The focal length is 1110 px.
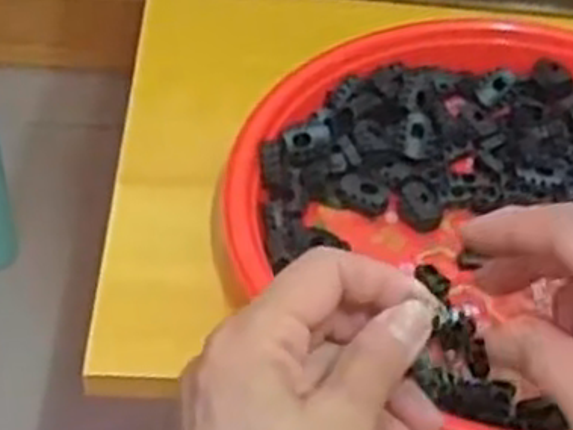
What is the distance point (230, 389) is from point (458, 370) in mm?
132

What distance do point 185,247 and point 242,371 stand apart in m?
0.15

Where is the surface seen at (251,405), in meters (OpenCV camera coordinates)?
(-0.010, 0.054, 0.315)

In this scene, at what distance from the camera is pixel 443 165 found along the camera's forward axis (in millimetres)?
495

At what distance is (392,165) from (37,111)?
73.1 cm

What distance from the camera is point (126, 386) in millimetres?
425

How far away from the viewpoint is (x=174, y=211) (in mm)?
480

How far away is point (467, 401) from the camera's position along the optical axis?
42.2 cm

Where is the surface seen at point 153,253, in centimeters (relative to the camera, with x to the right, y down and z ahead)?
(-5.5, 1.6, 46.1)

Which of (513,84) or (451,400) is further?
(513,84)

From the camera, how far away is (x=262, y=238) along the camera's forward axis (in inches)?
17.57

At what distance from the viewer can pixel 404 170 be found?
0.49 m

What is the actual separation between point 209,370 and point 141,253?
140 mm

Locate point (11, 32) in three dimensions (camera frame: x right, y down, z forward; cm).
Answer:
(-31.5, -20.8, 127.8)

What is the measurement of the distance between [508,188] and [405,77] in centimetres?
7.2

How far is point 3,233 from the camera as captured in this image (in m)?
1.10

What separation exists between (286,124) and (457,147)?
0.08 m

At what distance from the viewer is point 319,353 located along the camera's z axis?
371 millimetres

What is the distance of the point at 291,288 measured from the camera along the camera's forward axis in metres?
0.34
